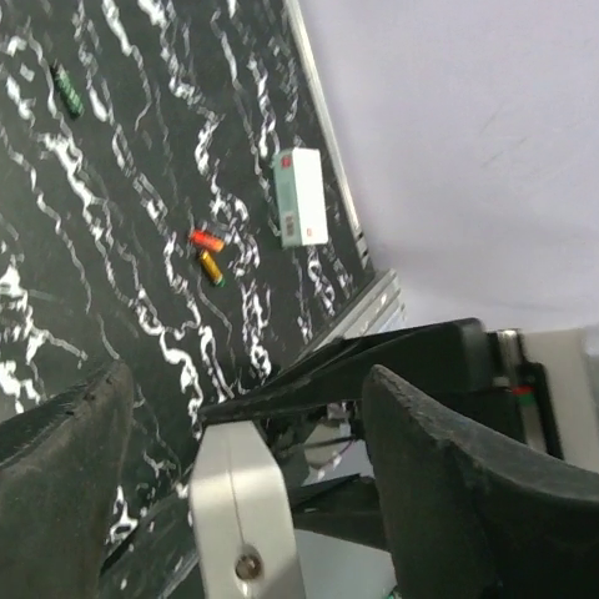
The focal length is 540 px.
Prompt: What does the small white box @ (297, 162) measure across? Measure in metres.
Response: 0.058 metres.

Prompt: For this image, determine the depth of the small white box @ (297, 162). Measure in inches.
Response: 24.9 inches.

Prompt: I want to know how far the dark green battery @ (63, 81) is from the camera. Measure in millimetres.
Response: 433 millimetres.

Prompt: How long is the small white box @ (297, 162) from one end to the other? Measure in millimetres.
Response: 114 millimetres.

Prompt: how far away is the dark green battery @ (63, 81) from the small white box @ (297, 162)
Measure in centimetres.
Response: 28.7 centimetres.

